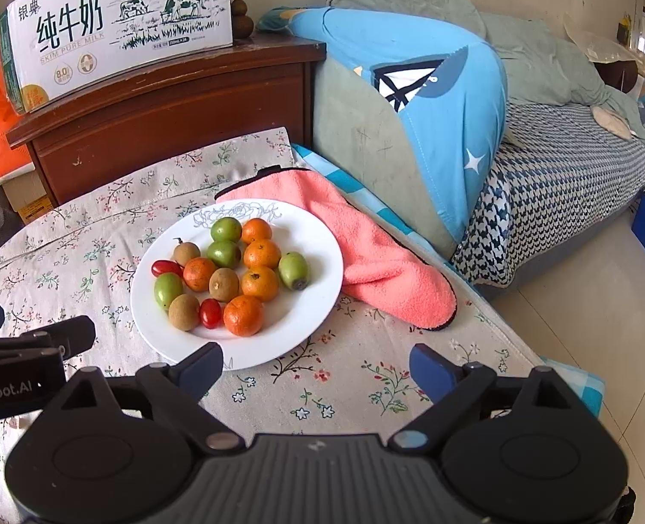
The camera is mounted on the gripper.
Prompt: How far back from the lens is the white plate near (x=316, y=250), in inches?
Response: I'd say 11.9 in.

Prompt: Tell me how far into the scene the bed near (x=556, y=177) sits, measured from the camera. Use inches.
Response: The bed near (x=556, y=177) sits about 17.6 in away.

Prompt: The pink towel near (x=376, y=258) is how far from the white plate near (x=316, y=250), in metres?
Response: They're about 0.057 m apart.

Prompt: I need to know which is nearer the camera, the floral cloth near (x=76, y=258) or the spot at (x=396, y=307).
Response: It's the spot at (x=396, y=307).

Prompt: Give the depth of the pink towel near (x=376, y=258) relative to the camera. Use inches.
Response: I'd estimate 11.7 in.

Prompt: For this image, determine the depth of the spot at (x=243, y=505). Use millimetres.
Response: Roughly 38 mm from the viewpoint.

